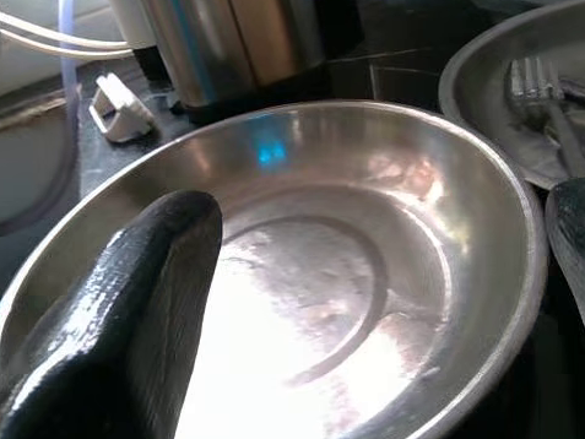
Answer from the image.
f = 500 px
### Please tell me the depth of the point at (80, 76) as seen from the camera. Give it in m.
0.41 metres

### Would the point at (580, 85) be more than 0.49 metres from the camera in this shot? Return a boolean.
false

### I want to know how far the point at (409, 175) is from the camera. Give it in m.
0.20 metres

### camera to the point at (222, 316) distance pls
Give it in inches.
7 inches

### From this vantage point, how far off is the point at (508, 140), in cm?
21 centimetres

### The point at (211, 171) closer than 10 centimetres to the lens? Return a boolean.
false

